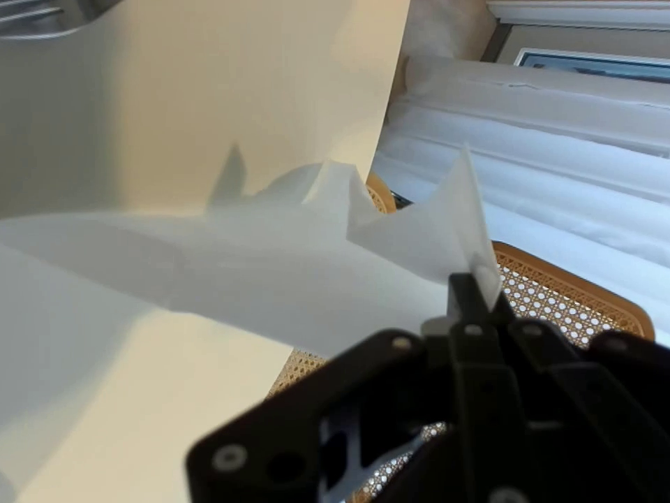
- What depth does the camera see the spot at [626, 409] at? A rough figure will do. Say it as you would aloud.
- Nine centimetres
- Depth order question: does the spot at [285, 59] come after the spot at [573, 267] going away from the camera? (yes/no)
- No
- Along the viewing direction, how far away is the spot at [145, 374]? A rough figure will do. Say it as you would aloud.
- Thirty-two centimetres
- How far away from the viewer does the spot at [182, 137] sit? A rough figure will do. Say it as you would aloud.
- Twenty-eight centimetres
